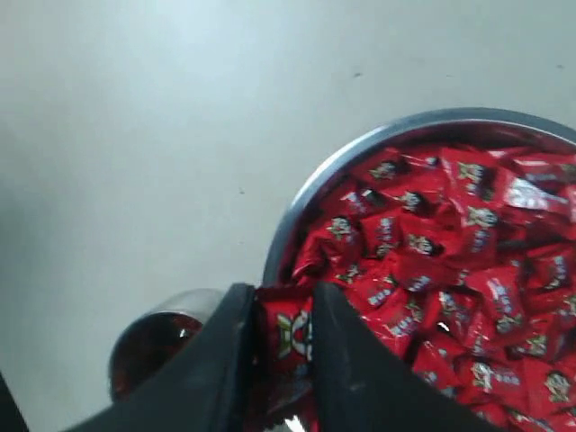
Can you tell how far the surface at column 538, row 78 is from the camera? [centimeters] Depth: 27.9 centimeters.
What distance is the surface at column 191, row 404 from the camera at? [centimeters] The depth is 6.5 centimeters.
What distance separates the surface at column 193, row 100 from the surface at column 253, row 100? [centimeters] My estimate is 4.3 centimeters.
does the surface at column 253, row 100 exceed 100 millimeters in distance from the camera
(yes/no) Yes.
